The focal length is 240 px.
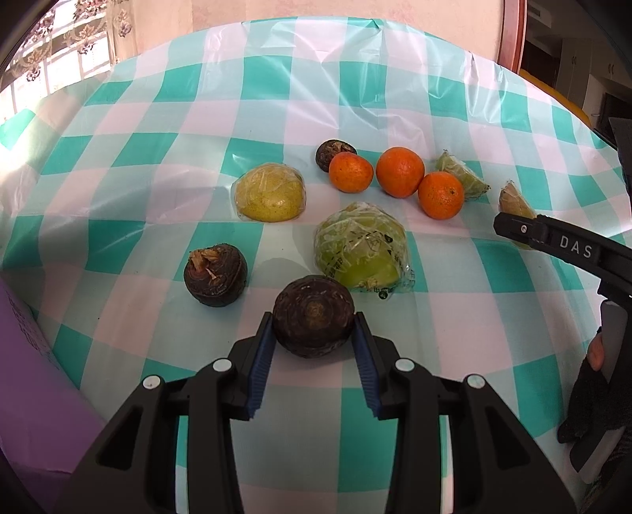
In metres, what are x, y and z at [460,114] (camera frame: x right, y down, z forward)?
(0.178, -0.179, 0.221)

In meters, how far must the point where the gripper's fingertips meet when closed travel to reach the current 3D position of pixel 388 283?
0.047

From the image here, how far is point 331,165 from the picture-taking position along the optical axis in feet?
0.630

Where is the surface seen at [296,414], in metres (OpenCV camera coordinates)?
(-0.009, 0.074, 0.099)

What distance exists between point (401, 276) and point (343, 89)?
0.716ft

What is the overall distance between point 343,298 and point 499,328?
0.115 meters

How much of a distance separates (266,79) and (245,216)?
16.9 centimetres

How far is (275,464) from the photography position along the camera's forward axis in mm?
82

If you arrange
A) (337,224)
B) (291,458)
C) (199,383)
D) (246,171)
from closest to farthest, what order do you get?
(199,383) → (291,458) → (337,224) → (246,171)

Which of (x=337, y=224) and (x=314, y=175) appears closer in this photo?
(x=337, y=224)

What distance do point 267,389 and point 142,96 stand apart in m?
0.338

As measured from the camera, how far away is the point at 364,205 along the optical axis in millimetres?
137

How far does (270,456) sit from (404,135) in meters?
0.302

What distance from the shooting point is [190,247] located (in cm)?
16.4

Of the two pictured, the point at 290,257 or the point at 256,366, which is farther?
the point at 290,257

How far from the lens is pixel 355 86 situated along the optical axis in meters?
0.218

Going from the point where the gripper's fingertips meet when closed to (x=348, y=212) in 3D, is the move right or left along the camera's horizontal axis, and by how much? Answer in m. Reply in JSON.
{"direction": "right", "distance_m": 0.019}

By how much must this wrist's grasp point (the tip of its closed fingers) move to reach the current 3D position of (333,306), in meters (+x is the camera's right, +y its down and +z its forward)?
(0.008, -0.014, -0.023)

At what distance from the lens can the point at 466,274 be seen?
15.2cm

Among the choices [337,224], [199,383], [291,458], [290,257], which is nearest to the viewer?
[199,383]

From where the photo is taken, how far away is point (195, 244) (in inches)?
6.55

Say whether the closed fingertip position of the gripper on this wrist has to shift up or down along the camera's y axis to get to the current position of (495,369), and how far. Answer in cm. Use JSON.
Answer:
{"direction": "down", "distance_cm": 3.2}

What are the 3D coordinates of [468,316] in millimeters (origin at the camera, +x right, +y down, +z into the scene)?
(98, 36, 131)

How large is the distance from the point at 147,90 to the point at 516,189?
41.0cm

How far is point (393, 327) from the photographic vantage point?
128 mm

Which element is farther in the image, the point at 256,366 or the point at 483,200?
the point at 483,200

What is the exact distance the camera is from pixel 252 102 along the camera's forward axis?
0.734ft
